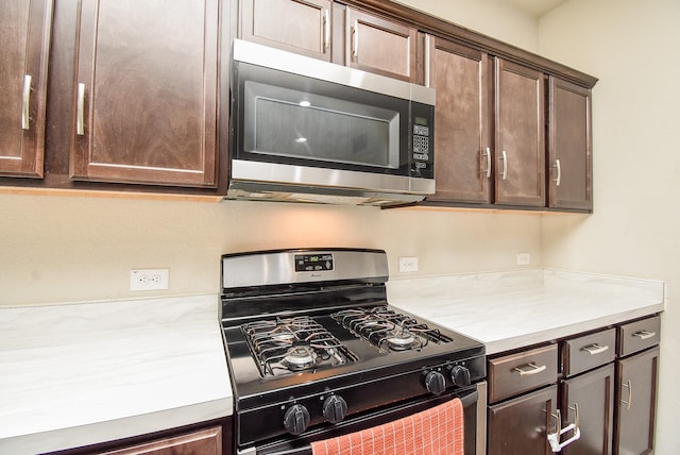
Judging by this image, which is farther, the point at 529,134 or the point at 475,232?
the point at 475,232

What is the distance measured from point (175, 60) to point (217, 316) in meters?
0.97

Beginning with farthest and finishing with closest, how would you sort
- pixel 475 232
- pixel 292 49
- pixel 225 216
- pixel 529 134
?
pixel 475 232
pixel 529 134
pixel 225 216
pixel 292 49

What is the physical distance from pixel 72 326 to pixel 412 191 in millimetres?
1365

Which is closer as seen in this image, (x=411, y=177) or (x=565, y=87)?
(x=411, y=177)

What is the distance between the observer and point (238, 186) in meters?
1.10

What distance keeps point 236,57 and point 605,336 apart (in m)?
1.88

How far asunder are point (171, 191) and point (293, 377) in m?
0.70

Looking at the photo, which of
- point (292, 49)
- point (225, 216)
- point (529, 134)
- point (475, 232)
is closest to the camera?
point (292, 49)

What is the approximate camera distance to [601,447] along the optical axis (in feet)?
4.98

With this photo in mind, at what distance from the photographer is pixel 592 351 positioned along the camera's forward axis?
142cm

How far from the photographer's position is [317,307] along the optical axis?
1481 millimetres

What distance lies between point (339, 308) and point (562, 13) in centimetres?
247

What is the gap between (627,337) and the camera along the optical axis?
158 centimetres

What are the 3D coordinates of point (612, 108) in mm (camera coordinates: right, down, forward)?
(1614, -702, 1961)

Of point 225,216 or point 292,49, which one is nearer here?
point 292,49

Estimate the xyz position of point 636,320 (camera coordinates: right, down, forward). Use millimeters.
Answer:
(1468, 460, 1637)

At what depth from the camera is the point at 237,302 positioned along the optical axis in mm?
1340

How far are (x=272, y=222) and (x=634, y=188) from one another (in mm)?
2023

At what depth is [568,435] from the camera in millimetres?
1391

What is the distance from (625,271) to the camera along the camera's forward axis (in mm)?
1929

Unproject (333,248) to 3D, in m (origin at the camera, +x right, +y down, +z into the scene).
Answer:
(-0.03, 0.10, 1.59)

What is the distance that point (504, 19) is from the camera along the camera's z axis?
224 centimetres
